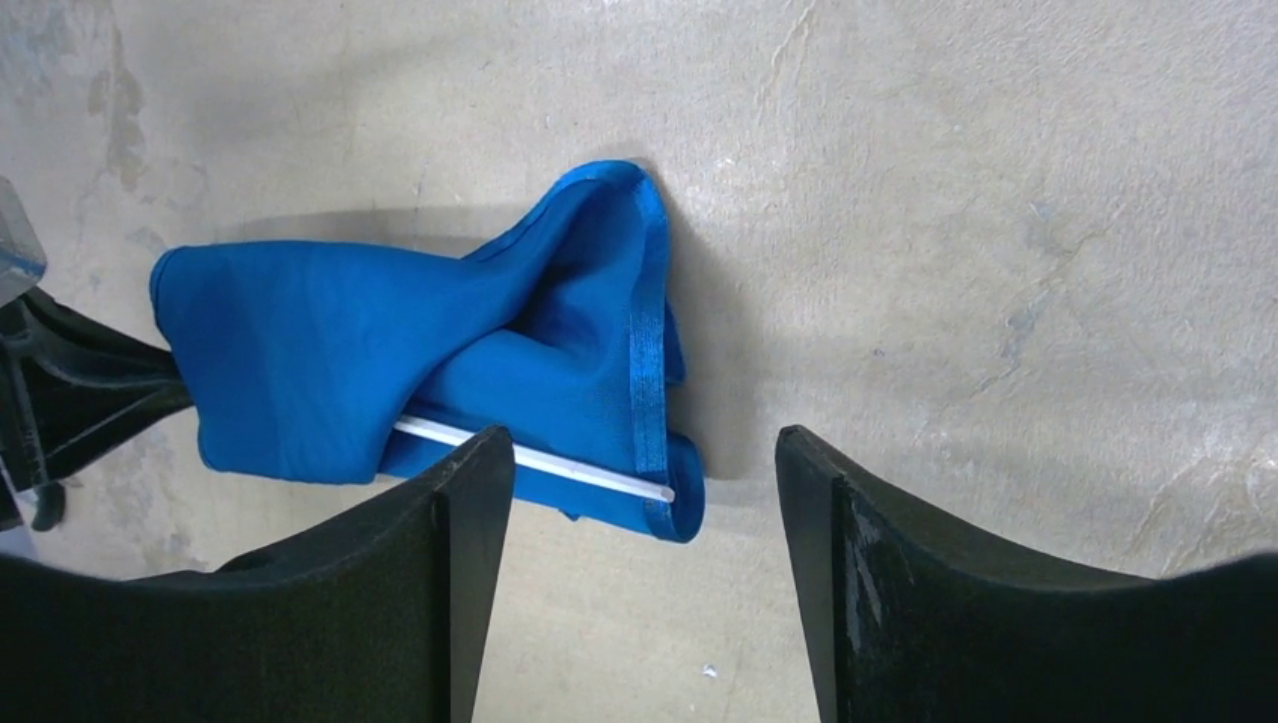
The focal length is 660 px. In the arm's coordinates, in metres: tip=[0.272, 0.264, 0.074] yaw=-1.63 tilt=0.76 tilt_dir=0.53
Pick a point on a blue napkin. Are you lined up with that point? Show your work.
Blue napkin: pixel (330, 338)
Going straight down, the gripper lands at: (743, 368)
Gap right in the image ~ -0.142 m
Gap up in the image ~ 0.004 m
Image right, in the arm's axes = (cos(yaw), sin(yaw)) = (cos(-1.63), sin(-1.63)) = (-0.059, -0.998)
Image up, in the arm's axes = (-sin(yaw), cos(yaw)) = (0.998, -0.059)
Move = gap right * image right + gap up * image up = -0.142 * (-0.059, -0.998) + 0.004 * (0.998, -0.059) = (0.012, 0.141) m
Target = tip + move = (0.272, 0.264) + (0.012, 0.141) = (0.284, 0.405) m
Distance to move = sqrt(0.012**2 + 0.141**2) = 0.142 m
Lined up (within 0.02 m)? 0.142 >= 0.02, so no
